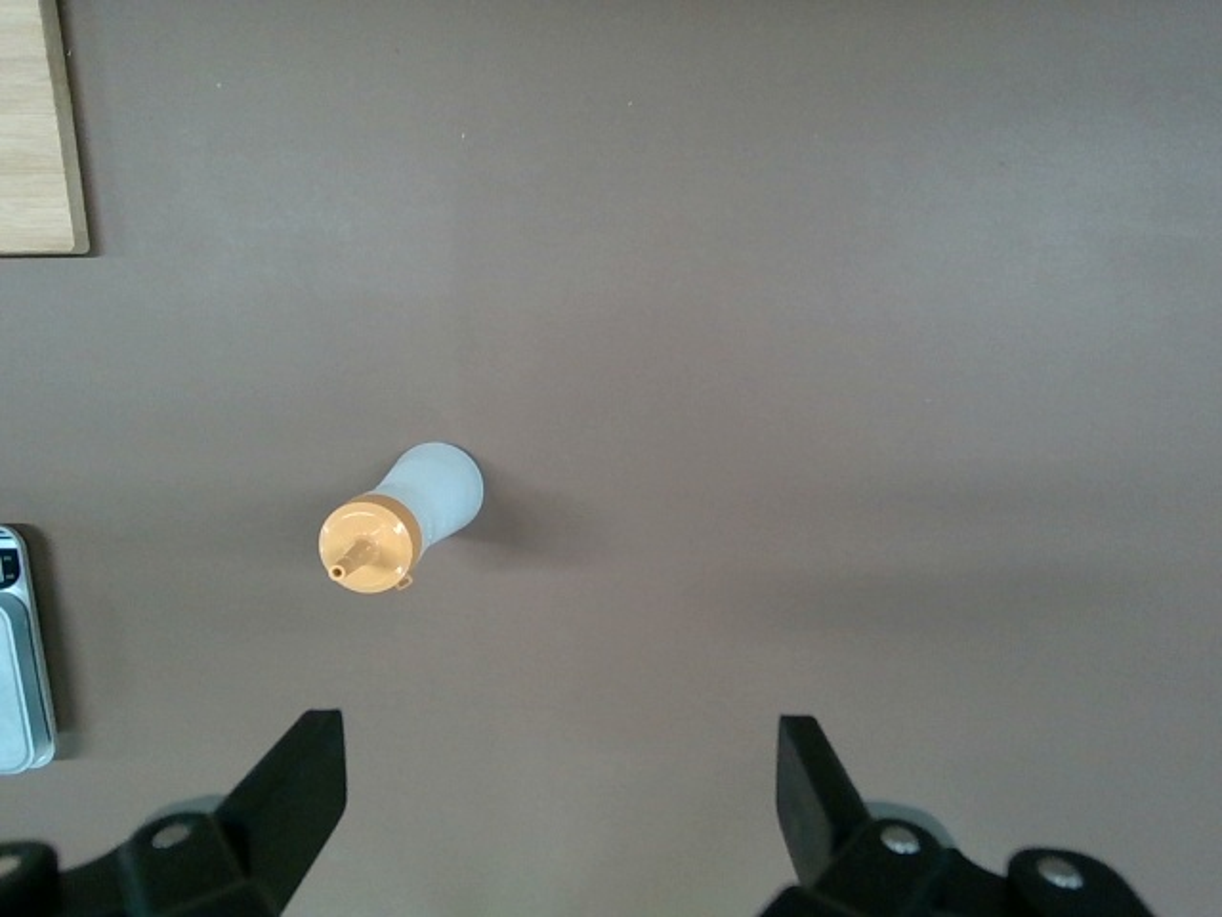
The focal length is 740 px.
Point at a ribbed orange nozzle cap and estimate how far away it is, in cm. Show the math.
Location: (371, 543)
Endpoints: (321, 527), (417, 559)
Size in the image = sqrt((417 - 321)^2 + (559 - 527)^2) = 101 px
True size: about 5.6 cm
Distance = focal length * true size / size in the image = 740 * 5.6 / 101 = 41.0 cm
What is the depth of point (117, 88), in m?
0.517
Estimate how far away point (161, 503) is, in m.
0.573
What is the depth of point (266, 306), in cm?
54.3
